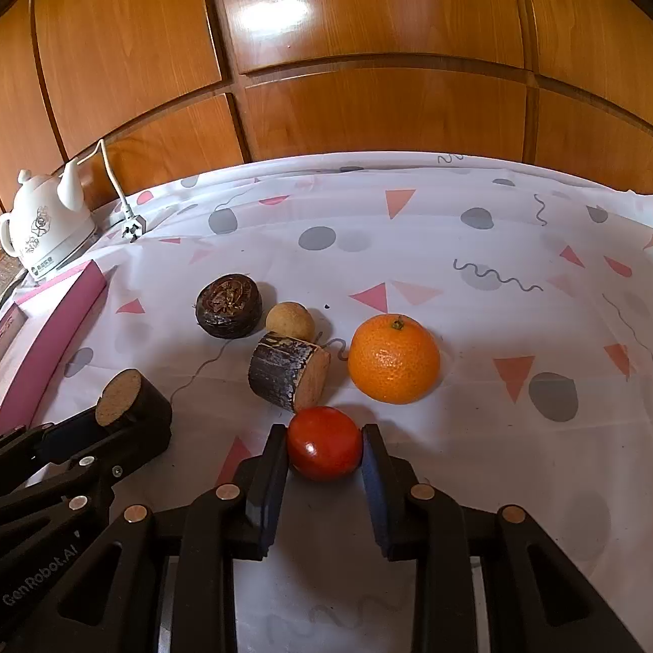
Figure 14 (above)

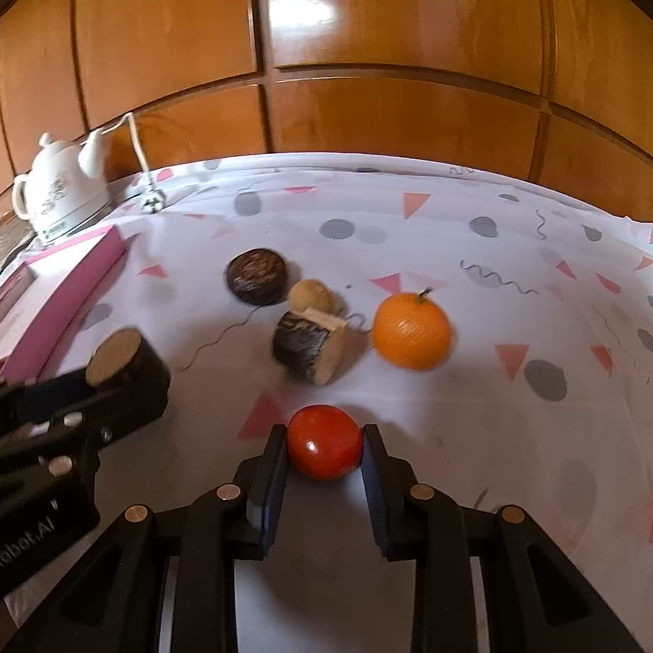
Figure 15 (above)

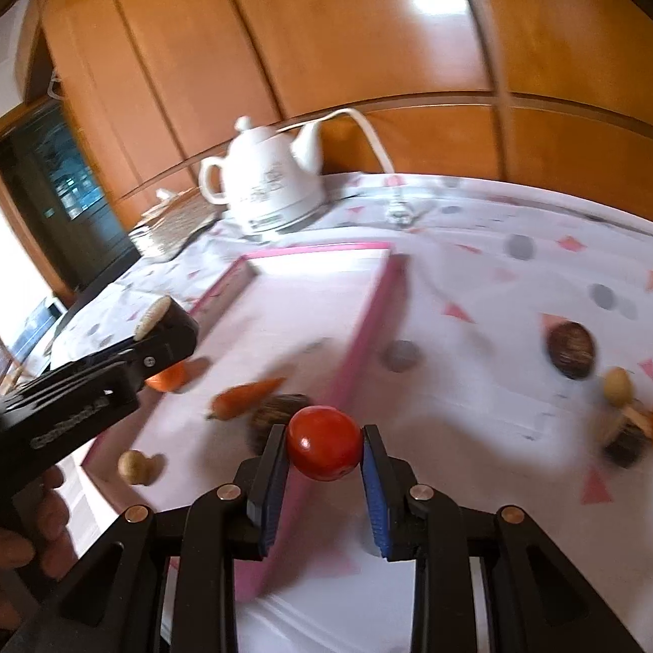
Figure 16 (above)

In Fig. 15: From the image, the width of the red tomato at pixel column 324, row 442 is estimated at 0.027 m.
